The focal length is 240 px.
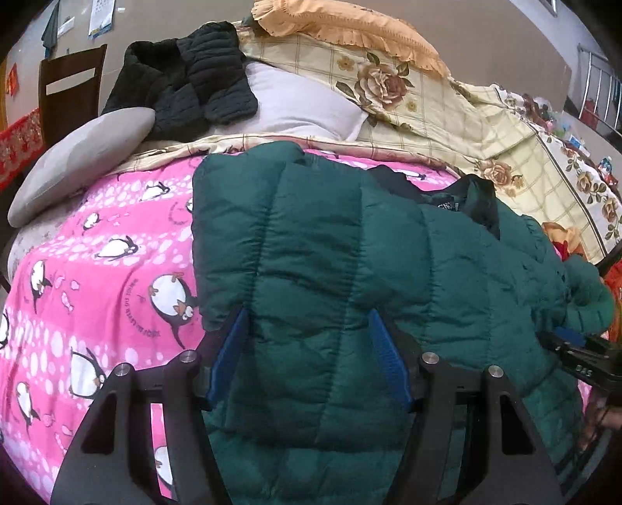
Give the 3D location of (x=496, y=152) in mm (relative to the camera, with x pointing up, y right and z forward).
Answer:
(413, 766, 681)

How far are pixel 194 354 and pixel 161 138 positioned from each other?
561mm

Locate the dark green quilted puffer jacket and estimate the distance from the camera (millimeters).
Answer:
[350, 253], 114 millimeters

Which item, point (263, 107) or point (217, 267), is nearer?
point (217, 267)

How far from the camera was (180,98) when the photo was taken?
1.387 feet

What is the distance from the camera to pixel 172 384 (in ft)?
0.190

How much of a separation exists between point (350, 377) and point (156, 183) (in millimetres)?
373

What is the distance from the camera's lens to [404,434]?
0.311 ft

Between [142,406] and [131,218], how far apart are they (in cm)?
27.1

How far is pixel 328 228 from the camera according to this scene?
0.381 ft

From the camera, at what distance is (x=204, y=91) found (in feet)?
1.462

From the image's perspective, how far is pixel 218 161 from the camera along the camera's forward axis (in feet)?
0.474

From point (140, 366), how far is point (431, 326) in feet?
0.650

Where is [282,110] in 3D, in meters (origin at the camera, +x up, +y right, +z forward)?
(0.326, -0.059, 0.474)

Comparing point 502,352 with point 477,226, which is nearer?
point 502,352

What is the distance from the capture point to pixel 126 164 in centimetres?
32.8

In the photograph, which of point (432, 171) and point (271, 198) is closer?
point (271, 198)

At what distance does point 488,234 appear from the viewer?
0.441ft
